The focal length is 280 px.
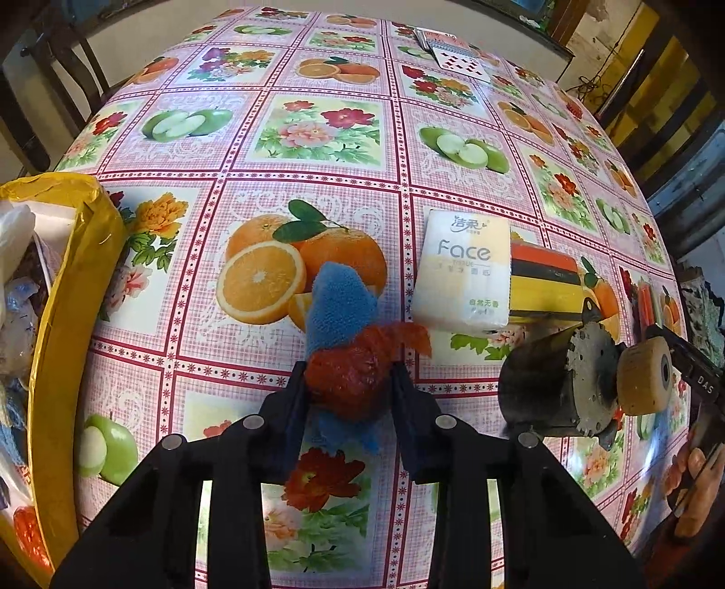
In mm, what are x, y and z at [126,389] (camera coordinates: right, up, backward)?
(-121, -50, -110)

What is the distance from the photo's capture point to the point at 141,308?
0.13 m

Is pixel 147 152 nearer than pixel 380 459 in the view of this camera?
No

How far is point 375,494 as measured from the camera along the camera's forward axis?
11.1cm

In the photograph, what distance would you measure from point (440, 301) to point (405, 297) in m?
0.02

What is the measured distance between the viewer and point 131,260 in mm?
134

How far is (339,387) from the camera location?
0.10 metres

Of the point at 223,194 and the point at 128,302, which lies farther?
the point at 223,194

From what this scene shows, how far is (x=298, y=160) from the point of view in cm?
17.2

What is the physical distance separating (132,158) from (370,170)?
193 millimetres

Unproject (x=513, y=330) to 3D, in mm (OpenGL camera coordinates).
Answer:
(102, -20, -151)

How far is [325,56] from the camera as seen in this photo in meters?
0.24

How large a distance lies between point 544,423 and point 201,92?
1.183 ft

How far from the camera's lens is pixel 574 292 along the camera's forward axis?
0.14 meters

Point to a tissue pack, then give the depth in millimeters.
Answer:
(465, 272), 130 millimeters

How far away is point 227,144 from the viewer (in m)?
0.17

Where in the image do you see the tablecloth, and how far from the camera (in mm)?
[317, 123], 189 mm

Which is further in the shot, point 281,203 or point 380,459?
point 281,203

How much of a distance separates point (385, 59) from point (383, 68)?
36 millimetres
